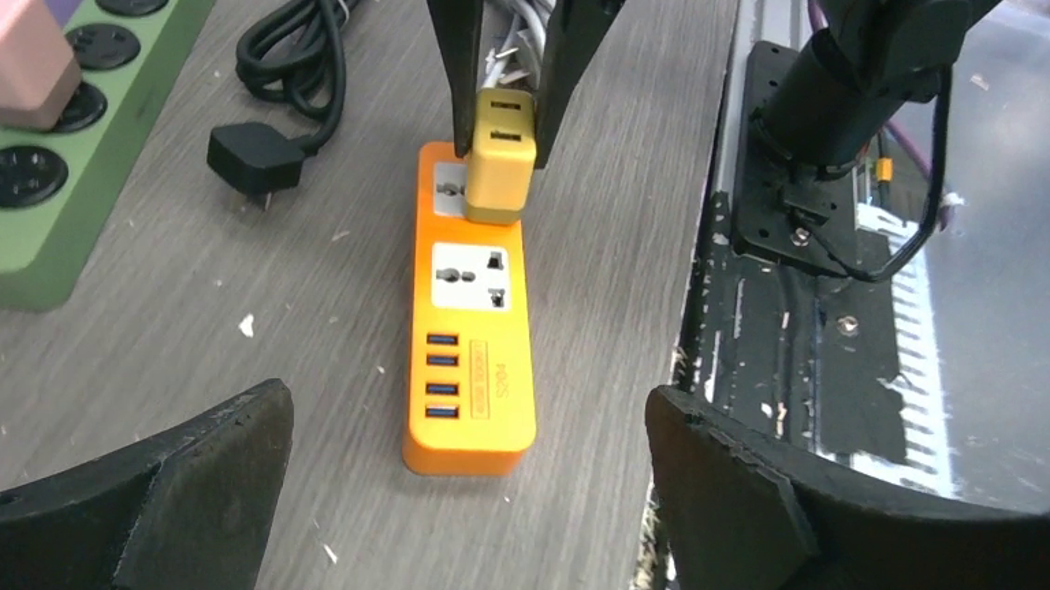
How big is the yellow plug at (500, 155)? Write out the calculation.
Actual size ≈ 5.6 cm
Opposite edges: (496, 222), (506, 89)
Size in the image = √((506 − 496)² + (222 − 89)²) = 133 px
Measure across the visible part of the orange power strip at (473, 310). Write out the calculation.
Actual size ≈ 4.8 cm
Opposite edges: (413, 307), (526, 313)
Size in the image = √((526 − 413)² + (313 − 307)²) = 113 px
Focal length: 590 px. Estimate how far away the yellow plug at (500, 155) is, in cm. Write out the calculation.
Depth = focal length × actual size / size in the image = 590 × 5.6 / 133 = 24.8 cm
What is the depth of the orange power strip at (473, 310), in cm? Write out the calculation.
Depth = focal length × actual size / size in the image = 590 × 4.8 / 113 = 25.1 cm
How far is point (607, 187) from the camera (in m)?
0.338
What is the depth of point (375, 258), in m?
0.290
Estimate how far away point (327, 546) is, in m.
0.222
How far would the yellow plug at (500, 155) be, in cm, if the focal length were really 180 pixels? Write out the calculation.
Depth = focal length × actual size / size in the image = 180 × 5.6 / 133 = 7.6 cm
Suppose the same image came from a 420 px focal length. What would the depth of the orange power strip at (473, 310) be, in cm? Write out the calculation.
Depth = focal length × actual size / size in the image = 420 × 4.8 / 113 = 17.8 cm
